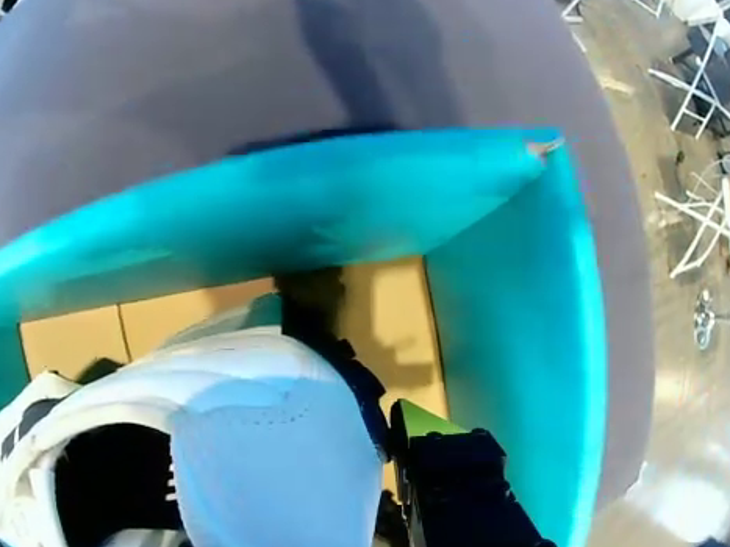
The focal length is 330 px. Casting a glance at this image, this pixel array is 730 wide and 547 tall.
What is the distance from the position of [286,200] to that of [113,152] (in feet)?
0.750

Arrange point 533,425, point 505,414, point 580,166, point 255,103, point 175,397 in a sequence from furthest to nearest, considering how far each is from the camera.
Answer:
point 580,166, point 255,103, point 505,414, point 533,425, point 175,397

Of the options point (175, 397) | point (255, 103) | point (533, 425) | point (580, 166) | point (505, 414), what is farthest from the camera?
point (580, 166)

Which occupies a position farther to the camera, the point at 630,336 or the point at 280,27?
the point at 630,336

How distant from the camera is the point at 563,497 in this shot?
0.078 meters

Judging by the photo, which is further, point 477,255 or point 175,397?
point 477,255

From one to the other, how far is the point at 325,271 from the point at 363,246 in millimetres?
55

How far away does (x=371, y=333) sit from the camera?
0.654 ft

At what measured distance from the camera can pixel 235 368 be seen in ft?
0.261

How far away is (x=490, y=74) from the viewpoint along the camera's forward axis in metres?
0.222

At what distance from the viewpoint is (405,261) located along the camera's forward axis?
0.665 feet

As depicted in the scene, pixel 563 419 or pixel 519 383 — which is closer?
pixel 563 419

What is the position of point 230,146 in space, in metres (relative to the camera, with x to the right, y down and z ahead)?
(-0.092, -0.087, 0.202)

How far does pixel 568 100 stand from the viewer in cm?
23.0

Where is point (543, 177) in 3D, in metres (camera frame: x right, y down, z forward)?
(0.046, -0.025, 0.075)

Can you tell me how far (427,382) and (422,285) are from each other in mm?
63

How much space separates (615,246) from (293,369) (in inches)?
11.10

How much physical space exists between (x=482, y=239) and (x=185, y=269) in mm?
122

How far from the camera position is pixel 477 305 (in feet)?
0.449

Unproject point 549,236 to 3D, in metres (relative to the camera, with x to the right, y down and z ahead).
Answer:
(0.049, -0.010, 0.078)

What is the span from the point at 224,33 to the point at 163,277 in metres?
0.216

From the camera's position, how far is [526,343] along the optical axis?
0.100 metres

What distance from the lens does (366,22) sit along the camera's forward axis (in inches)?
8.43
